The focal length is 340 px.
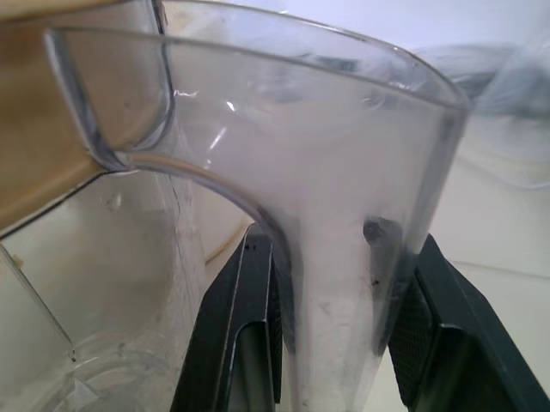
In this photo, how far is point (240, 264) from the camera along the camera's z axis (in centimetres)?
7.1

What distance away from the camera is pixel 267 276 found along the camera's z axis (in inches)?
2.67

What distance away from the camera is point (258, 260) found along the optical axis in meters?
0.071

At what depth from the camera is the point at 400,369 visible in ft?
0.234

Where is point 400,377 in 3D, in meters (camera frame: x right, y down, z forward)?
(0.027, 0.037, 0.072)

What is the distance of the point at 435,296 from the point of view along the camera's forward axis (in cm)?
6.4

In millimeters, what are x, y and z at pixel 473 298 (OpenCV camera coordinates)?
(40, 18, 66)

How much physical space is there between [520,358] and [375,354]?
0.091 ft

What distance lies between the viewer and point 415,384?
65 millimetres

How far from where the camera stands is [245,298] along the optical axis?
0.064 m

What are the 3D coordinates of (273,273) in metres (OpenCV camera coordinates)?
(0.000, 0.014, 0.070)

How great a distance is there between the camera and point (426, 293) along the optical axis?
0.065 m

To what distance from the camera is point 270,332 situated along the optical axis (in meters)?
0.063
